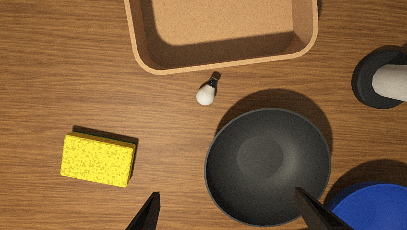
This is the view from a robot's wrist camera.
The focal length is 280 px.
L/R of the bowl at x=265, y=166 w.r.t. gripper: right
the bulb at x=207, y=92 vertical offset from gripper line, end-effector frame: up: 0.1 cm
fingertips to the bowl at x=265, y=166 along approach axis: 32.1 cm
